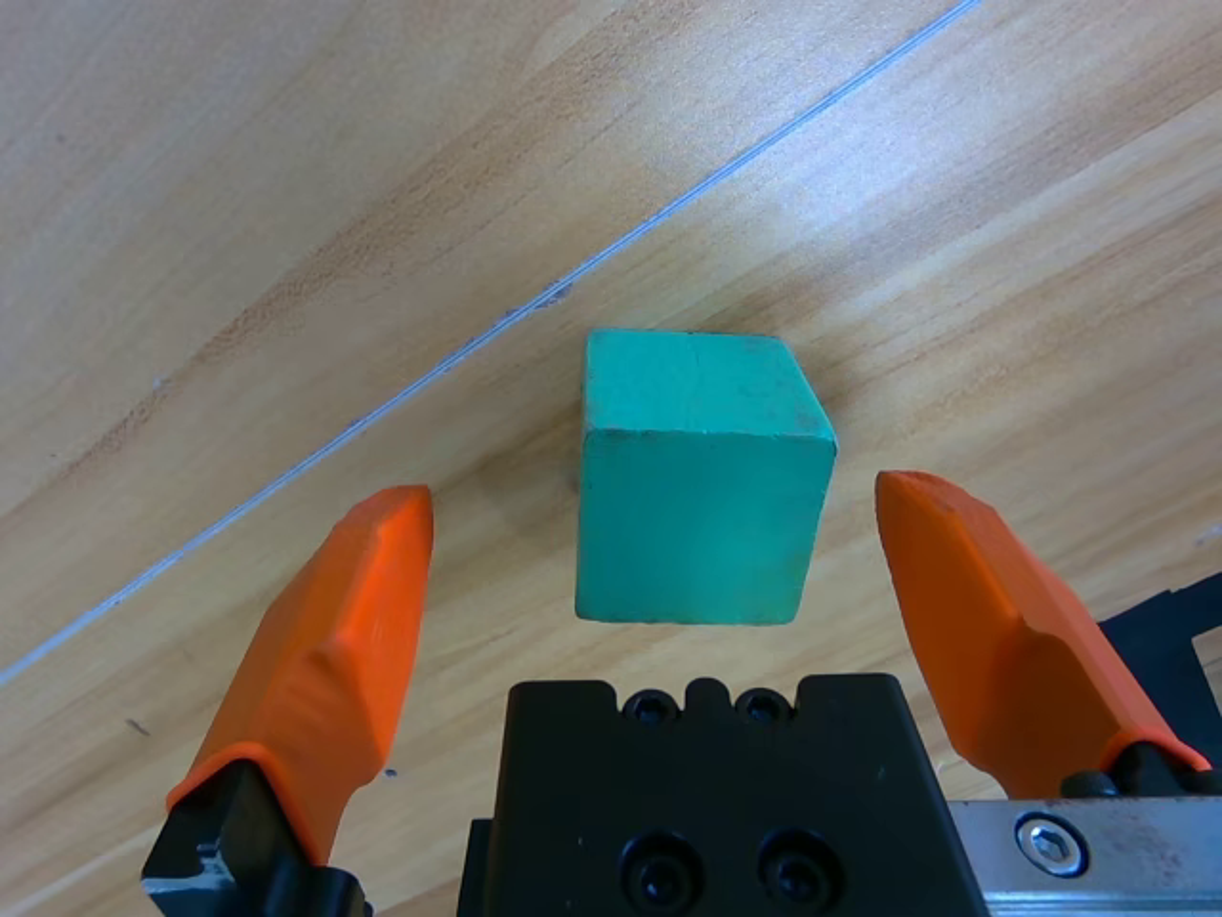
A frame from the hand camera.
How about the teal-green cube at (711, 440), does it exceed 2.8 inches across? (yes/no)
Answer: No.
